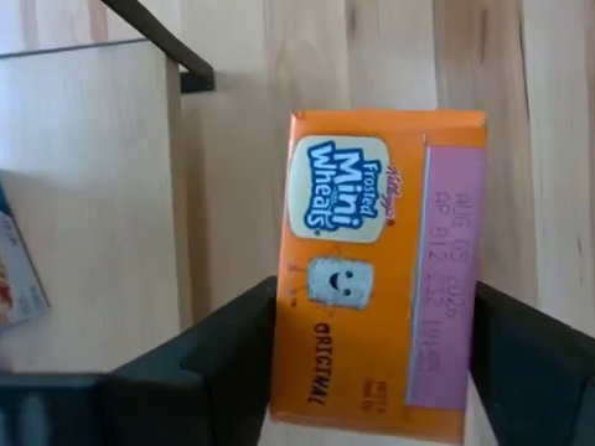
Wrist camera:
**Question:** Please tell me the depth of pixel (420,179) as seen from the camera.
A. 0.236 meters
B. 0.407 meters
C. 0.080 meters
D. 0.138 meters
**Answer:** C. 0.080 meters

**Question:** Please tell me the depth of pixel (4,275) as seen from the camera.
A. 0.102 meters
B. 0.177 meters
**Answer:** B. 0.177 meters

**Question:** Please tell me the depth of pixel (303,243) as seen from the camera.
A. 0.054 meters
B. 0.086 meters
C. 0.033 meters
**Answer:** B. 0.086 meters

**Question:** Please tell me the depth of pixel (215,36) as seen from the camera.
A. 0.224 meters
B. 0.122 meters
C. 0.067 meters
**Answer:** A. 0.224 meters

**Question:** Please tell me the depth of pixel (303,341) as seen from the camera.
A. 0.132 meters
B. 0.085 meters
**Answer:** B. 0.085 meters

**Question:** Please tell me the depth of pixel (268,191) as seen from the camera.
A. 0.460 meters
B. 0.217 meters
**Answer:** B. 0.217 meters

